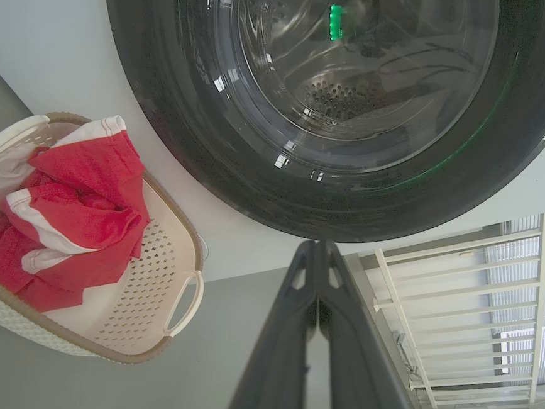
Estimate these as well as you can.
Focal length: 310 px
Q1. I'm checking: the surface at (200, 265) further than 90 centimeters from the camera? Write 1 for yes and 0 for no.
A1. 0

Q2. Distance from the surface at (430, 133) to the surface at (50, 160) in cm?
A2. 42.2 centimeters

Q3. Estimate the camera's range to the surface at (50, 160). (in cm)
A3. 35.1 centimeters

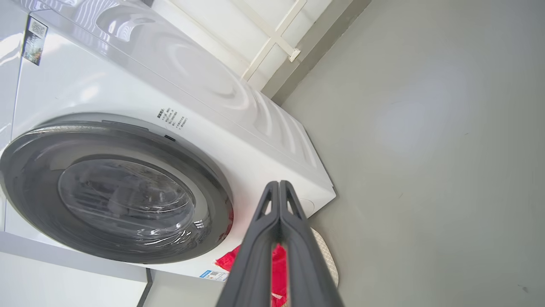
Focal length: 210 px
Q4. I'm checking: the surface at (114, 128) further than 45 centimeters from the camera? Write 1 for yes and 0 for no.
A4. 0

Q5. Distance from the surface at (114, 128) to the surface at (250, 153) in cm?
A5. 24.5 centimeters

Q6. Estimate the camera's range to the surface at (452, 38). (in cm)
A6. 52.8 centimeters

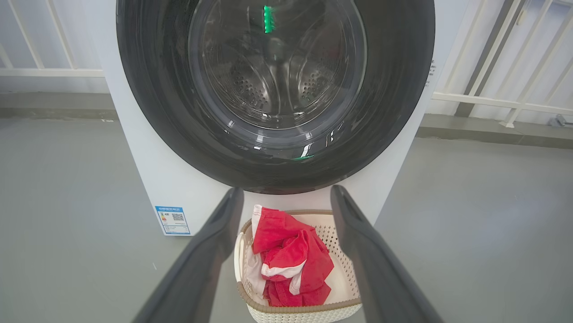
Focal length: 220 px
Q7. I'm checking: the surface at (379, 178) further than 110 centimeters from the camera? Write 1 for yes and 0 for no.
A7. 0

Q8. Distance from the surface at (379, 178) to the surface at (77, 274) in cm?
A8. 76.8 centimeters

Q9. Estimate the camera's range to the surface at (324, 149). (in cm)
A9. 42.6 centimeters

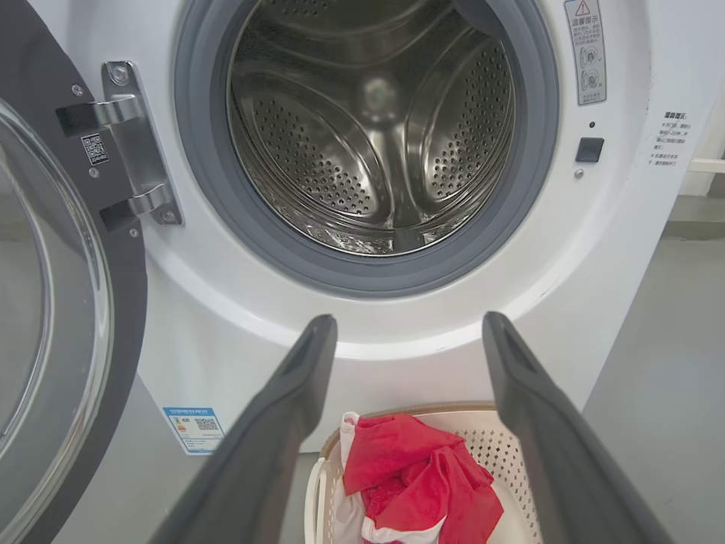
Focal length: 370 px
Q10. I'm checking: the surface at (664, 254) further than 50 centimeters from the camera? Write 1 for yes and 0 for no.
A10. 1

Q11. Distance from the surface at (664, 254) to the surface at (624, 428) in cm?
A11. 72.8 centimeters

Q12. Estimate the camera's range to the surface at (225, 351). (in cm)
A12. 44.5 centimeters

